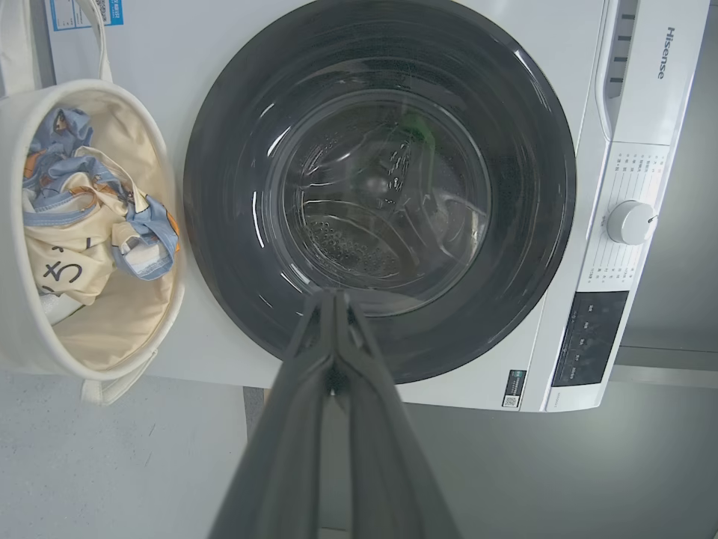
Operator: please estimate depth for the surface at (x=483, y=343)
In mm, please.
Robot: 503
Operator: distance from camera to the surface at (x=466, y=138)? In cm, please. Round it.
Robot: 46
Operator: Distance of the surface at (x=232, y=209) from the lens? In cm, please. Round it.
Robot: 47
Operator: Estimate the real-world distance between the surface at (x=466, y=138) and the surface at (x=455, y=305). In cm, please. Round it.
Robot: 22
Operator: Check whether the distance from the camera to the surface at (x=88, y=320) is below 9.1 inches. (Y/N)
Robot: N.
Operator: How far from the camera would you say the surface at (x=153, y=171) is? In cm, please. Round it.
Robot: 47
